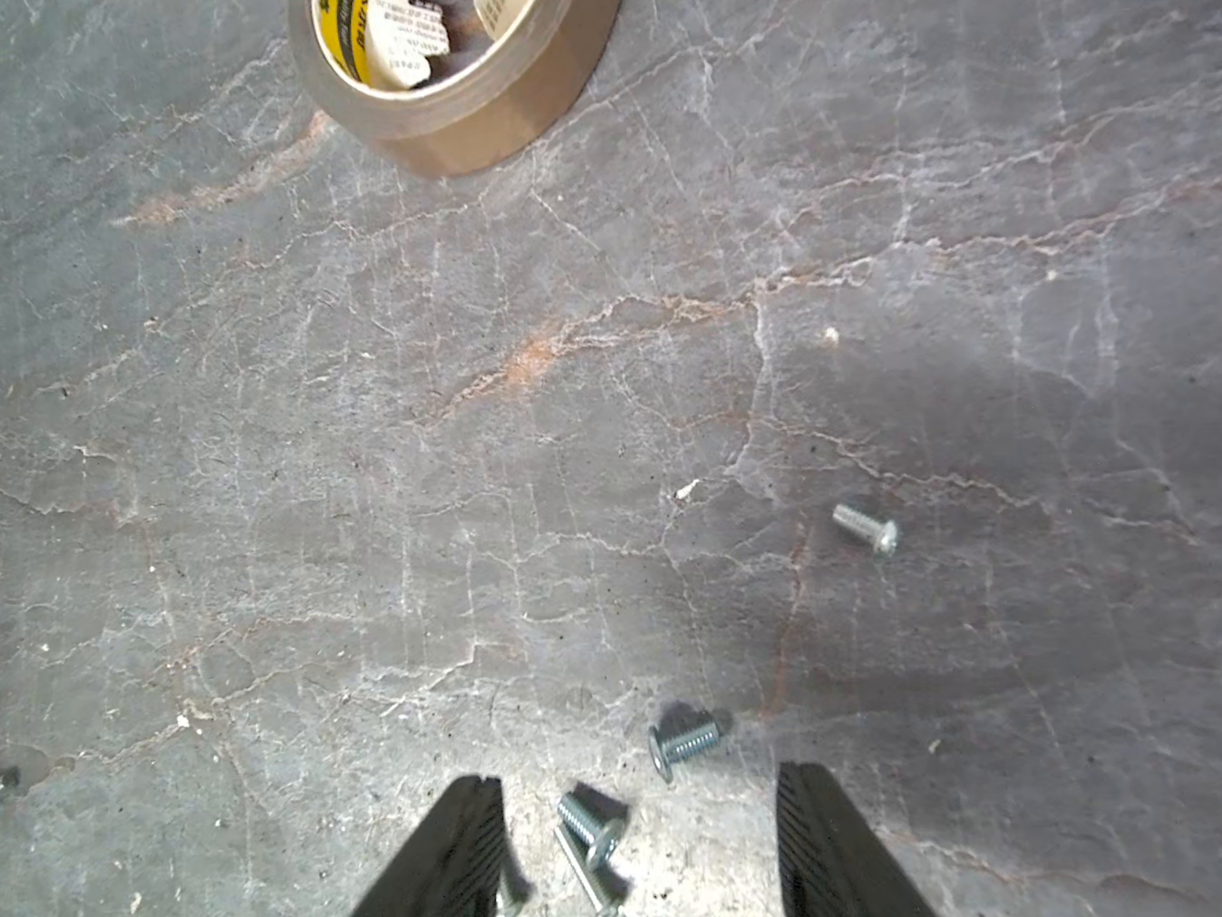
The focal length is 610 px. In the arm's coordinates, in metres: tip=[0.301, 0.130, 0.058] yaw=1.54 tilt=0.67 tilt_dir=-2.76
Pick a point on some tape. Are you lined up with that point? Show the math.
Tape: pixel (499, 126)
Spot straight below the gripper: (704, 741)
Offset right in the image ~ -0.053 m
Offset up in the image ~ 0.145 m
Image right, in the arm's axes = (cos(yaw), sin(yaw)) = (cos(1.54), sin(1.54)) = (0.031, 1.000)
Image up, in the arm's axes = (-sin(yaw), cos(yaw)) = (-1.000, 0.031)
Move = offset right * image right + offset up * image up = -0.053 * (0.031, 1.000) + 0.145 * (-1.000, 0.031) = (-0.147, -0.049) m
Goal = tip + move = (0.301, 0.130) + (-0.147, -0.049) = (0.154, 0.081) m
Length of the move = sqrt((-0.147)**2 + (-0.049)**2) = 0.155 m
Lined up (within 0.02 m)? 0.155 >= 0.02, so no
